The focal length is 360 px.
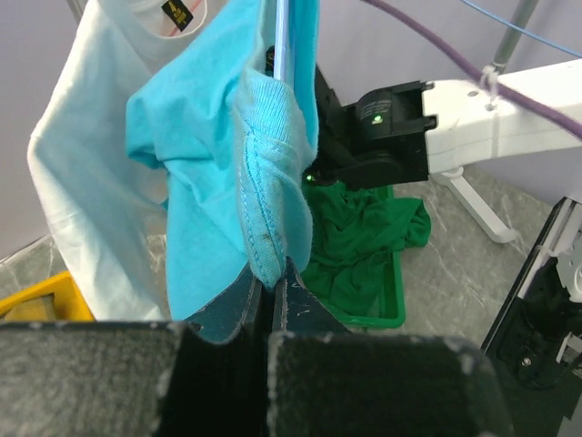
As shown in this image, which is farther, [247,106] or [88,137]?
[88,137]

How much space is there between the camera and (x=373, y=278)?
570mm

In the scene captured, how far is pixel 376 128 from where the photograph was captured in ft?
0.938

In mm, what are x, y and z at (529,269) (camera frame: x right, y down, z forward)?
(420, 84, 617)

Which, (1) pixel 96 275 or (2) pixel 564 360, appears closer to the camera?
(1) pixel 96 275

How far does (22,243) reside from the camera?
2.137 ft

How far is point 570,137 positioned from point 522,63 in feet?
1.468

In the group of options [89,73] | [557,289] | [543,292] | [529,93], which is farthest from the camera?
[543,292]

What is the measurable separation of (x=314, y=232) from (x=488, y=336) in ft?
1.045

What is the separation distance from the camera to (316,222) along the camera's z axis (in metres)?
0.576

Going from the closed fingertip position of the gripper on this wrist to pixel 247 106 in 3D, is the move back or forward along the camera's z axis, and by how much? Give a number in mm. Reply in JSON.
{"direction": "back", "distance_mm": 39}

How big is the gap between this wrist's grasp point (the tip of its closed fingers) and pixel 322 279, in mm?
439

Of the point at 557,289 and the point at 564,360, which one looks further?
the point at 564,360

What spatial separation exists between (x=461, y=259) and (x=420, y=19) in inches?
17.96

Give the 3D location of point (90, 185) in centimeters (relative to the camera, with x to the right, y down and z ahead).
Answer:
(-17.8, -3.2, 31.6)

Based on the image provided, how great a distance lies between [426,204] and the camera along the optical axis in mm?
701

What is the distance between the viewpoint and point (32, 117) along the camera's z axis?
552mm

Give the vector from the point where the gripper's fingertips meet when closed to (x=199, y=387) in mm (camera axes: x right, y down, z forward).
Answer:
(-6, 4, -104)

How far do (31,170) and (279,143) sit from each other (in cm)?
24.1

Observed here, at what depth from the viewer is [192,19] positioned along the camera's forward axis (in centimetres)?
42.8

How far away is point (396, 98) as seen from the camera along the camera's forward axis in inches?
11.66

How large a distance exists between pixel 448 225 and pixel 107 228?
0.582 metres

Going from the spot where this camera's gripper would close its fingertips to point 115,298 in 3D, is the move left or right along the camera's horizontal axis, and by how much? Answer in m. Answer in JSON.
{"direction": "left", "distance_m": 0.144}

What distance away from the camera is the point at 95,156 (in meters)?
0.318

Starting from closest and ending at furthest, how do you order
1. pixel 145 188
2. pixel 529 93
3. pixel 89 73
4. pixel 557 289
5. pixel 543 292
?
1. pixel 529 93
2. pixel 89 73
3. pixel 145 188
4. pixel 557 289
5. pixel 543 292

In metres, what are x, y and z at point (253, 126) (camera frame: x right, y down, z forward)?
(-0.011, -0.029, 0.108)

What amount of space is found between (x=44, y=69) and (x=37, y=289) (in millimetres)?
334
